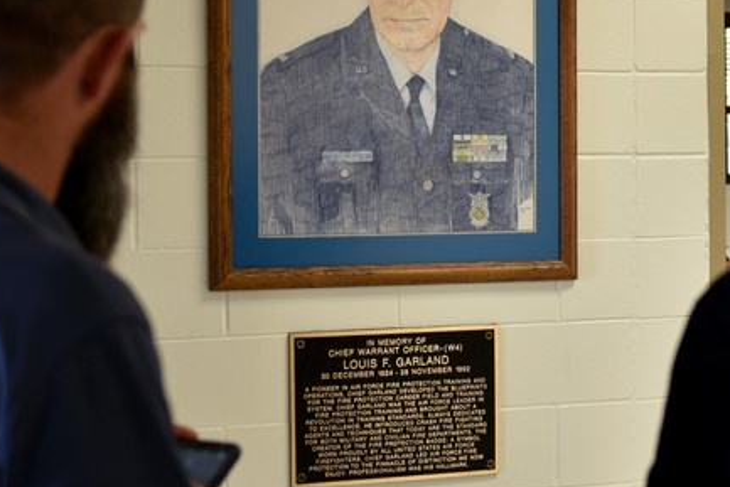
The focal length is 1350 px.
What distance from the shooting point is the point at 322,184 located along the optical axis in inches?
131

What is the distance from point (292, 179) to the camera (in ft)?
10.8

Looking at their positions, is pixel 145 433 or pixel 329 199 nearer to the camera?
pixel 145 433

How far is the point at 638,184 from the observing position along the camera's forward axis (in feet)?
11.5

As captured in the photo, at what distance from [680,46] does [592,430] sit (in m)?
1.04

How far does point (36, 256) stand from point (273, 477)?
2268mm

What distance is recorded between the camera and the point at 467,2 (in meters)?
3.39

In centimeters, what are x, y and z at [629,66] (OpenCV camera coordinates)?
(69, -46, 349)

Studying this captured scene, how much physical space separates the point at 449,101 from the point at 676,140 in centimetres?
63

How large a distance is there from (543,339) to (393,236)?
48cm

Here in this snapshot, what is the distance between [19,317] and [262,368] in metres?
2.23

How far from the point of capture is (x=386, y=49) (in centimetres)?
335

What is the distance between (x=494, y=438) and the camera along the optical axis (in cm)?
342

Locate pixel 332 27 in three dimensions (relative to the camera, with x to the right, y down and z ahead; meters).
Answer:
(-0.08, -0.53, 3.32)

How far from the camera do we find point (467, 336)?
3.39 metres

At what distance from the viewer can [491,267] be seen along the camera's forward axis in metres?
3.39

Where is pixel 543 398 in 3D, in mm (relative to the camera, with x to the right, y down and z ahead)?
(462, 401, 3450)

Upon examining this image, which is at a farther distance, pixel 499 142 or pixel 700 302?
pixel 499 142

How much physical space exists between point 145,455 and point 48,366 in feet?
0.35

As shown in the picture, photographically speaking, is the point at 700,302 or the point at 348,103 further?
the point at 348,103

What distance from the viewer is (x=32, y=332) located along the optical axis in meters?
1.09
